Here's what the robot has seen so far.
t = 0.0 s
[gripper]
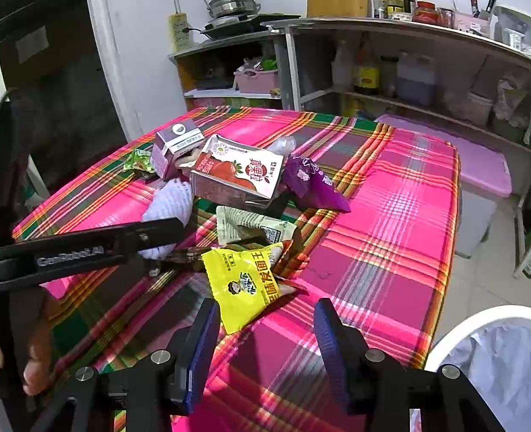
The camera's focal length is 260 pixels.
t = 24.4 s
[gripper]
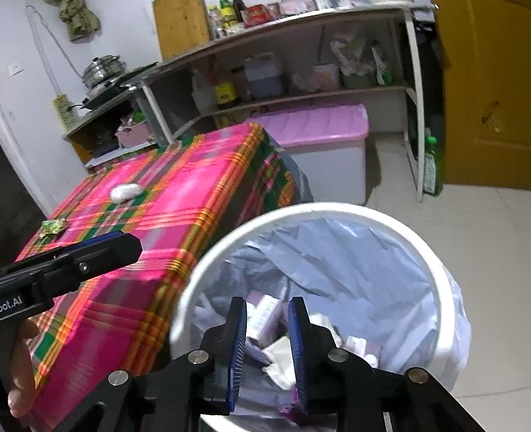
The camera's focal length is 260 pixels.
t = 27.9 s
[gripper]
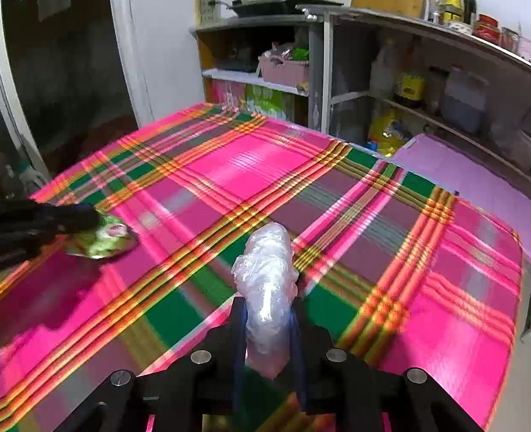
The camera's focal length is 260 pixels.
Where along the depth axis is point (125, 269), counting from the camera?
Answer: 20.1 centimetres
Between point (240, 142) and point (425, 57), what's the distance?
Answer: 85.5 centimetres
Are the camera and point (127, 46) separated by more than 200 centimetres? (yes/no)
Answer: no
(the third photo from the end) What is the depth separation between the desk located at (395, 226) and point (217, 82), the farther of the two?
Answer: 103.8 centimetres
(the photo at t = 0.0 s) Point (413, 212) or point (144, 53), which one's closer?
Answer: point (413, 212)
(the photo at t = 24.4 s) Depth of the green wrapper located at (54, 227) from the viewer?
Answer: 41.1 centimetres
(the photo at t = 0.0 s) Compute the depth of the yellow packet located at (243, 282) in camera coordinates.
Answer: 15.6 centimetres
